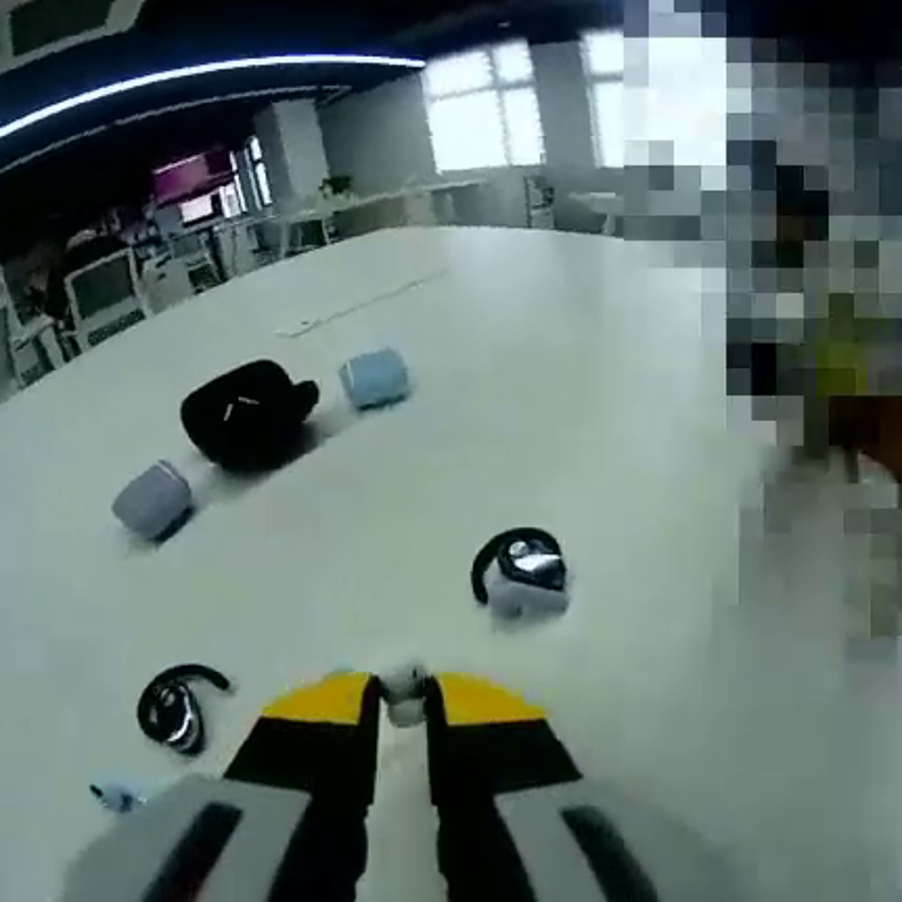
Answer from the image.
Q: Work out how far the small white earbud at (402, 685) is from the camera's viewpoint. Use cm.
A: 10.7 cm
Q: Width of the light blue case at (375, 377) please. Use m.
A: 0.051 m
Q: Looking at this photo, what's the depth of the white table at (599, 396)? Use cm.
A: 29.8 cm
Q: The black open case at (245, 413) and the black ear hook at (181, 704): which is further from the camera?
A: the black open case
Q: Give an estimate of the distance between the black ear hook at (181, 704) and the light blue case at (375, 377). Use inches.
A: 10.0 in
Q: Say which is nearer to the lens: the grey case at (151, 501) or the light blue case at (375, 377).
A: the grey case
